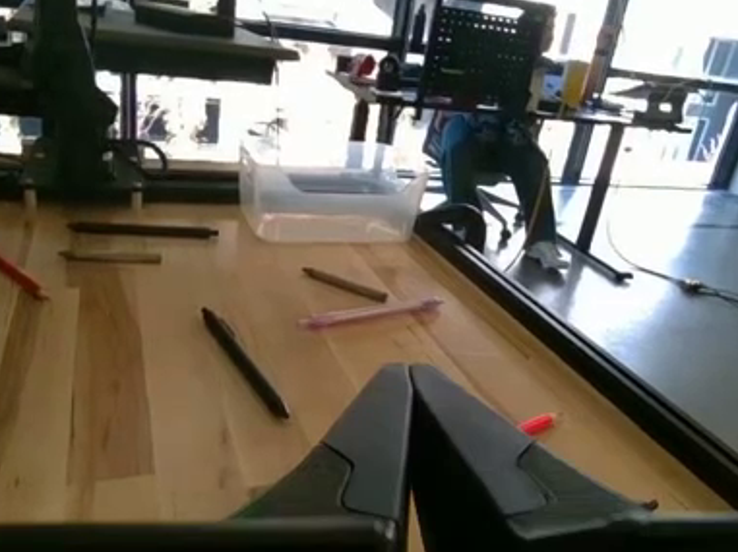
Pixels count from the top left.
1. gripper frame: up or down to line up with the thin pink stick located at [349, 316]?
down
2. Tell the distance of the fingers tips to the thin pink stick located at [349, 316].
0.414 metres
